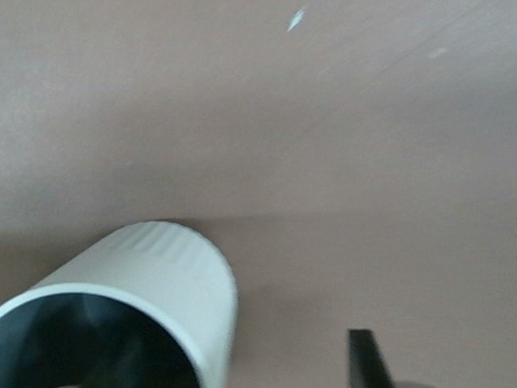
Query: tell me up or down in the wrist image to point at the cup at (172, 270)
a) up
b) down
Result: a)
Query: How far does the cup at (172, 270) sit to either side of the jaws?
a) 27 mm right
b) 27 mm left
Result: b)
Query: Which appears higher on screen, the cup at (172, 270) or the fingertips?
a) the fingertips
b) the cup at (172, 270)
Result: b)
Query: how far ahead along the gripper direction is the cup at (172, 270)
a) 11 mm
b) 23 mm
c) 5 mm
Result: b)
